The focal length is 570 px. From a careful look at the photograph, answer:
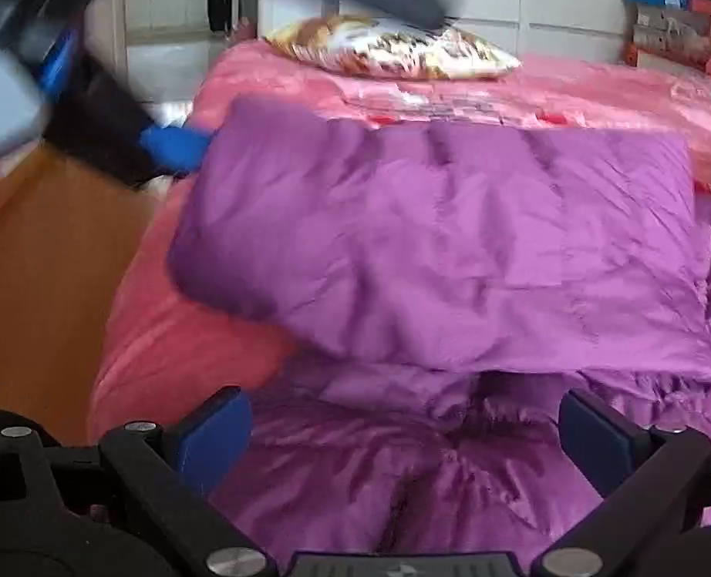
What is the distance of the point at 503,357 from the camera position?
24.2 cm

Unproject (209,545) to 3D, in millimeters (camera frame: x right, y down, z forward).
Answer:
(-19, 31, 64)

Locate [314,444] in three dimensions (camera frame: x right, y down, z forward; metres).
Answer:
(-0.017, 0.061, 0.220)

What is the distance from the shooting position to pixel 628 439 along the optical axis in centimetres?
9.5

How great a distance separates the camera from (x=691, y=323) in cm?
24.8

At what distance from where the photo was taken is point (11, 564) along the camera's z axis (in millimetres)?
55

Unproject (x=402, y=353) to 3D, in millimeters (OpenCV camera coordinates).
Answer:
(20, 28, 251)

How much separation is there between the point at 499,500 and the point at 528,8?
240.5 centimetres

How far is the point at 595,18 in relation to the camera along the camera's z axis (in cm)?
218.9

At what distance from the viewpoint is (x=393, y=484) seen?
0.20 meters

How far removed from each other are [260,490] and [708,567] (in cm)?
17.4

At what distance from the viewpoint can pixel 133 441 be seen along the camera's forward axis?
3.60 inches

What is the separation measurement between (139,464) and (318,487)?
129 millimetres

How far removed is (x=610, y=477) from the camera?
3.95 inches

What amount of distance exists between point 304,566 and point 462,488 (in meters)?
0.15

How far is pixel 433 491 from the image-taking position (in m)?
0.20
